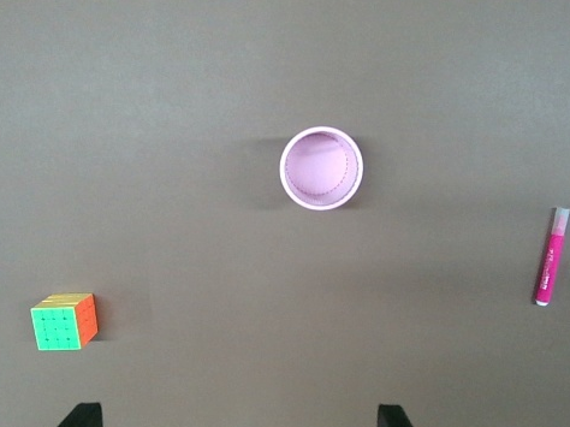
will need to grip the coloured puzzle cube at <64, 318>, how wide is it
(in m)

0.080 m wide.

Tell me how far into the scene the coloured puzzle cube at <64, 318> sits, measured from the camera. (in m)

About 0.600 m from the camera.

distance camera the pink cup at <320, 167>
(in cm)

The pink cup at <320, 167> sits about 59.5 cm away.

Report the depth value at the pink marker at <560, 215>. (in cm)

The depth is 59.6 cm.

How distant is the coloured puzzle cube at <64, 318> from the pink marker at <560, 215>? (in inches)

Looks like 25.8 in.

